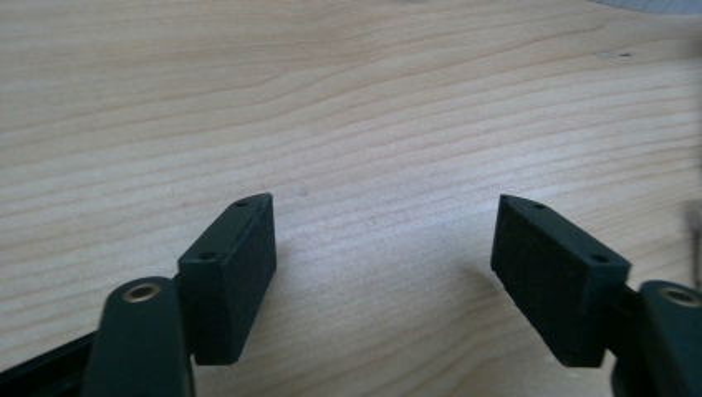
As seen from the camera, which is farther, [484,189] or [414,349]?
[484,189]

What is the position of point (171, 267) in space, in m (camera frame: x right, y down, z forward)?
(-0.053, 0.020, 0.105)

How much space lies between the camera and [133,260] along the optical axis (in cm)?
10.5

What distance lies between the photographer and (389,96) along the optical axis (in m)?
0.143

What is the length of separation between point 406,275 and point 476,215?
32 mm

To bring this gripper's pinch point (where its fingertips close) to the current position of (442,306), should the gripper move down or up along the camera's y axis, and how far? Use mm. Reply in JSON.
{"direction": "down", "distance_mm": 24}

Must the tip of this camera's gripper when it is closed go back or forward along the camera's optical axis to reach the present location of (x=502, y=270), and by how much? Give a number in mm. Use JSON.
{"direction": "back", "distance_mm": 17}

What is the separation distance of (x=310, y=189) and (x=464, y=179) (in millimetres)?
53

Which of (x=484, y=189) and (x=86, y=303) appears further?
(x=484, y=189)

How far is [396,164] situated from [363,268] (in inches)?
1.58

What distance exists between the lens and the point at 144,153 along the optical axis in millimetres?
124

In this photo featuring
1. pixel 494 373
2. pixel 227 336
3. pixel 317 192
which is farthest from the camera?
pixel 317 192

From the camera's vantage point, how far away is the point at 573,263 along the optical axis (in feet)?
0.214

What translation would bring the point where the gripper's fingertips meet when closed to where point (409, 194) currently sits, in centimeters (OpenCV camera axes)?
(1.0, -0.9, 0.8)

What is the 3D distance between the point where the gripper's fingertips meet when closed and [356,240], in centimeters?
1.0

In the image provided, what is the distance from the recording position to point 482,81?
150 mm

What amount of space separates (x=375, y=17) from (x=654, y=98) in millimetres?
125

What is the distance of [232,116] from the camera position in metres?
0.134

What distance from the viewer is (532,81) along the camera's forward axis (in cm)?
15.1

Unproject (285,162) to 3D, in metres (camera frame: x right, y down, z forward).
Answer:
(-0.023, -0.013, 0.125)

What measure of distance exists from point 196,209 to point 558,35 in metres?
0.176

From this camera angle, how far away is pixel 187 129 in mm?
130

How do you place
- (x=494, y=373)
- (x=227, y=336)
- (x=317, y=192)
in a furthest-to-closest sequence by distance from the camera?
(x=317, y=192) > (x=494, y=373) > (x=227, y=336)

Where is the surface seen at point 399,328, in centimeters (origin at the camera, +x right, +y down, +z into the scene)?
(1.3, 3.6, 10.0)

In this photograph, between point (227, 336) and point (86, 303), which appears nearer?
point (227, 336)

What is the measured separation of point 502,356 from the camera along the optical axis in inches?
3.85
